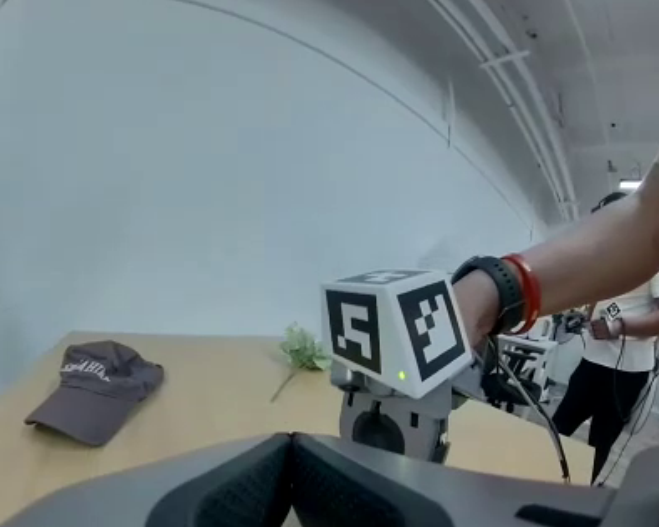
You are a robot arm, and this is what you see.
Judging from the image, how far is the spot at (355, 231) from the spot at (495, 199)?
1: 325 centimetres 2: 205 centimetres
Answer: 2: 205 centimetres
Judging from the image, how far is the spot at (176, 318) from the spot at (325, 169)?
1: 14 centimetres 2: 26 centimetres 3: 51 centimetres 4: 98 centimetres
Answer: 4: 98 centimetres
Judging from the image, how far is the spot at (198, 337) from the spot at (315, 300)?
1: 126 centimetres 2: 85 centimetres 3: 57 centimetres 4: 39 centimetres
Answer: 3: 57 centimetres
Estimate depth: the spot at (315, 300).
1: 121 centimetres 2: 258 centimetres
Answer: 1: 121 centimetres
